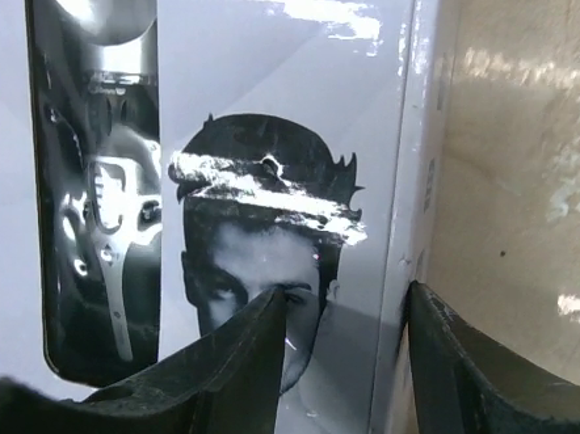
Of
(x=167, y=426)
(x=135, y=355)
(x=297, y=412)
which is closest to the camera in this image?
(x=167, y=426)

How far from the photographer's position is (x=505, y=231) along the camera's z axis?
17.6cm

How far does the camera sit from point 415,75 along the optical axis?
0.13 meters

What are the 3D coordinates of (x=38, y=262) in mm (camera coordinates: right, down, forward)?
(-83, 16, 181)

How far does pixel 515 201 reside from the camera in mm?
173

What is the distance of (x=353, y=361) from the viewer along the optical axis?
0.14m

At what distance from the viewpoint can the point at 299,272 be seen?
0.486ft

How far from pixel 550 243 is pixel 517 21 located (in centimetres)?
7.6

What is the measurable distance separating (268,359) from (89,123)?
0.314 feet

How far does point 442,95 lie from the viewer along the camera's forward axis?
15.5cm

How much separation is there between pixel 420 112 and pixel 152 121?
0.08 meters

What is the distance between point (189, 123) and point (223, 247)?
0.04 meters

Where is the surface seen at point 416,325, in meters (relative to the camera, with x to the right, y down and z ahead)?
(0.030, 0.026, 0.120)

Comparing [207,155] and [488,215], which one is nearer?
[207,155]

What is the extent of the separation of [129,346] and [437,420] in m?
0.12

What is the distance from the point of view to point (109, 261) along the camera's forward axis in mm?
172

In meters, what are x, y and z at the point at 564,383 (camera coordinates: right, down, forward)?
(0.042, 0.025, 0.073)

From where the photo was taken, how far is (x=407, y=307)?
0.463 ft

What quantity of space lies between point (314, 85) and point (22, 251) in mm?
115

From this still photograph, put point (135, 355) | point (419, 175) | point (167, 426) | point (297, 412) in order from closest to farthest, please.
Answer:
point (167, 426), point (419, 175), point (297, 412), point (135, 355)

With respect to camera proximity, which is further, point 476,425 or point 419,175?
point 419,175

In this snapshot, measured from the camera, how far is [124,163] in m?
0.16

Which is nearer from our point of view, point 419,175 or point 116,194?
point 419,175
